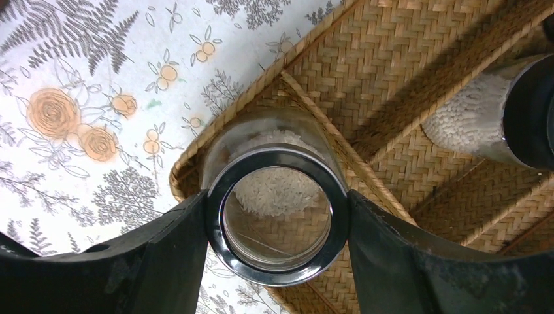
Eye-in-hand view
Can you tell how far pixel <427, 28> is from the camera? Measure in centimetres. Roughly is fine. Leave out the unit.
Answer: 22
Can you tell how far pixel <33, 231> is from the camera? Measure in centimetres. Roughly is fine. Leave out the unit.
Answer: 24
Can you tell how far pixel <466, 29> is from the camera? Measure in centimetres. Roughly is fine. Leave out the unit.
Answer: 22
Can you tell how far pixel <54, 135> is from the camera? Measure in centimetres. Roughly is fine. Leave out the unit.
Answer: 23
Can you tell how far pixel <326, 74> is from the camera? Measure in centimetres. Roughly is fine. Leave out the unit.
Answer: 22
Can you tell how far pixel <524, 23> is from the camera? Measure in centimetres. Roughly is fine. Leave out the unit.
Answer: 16
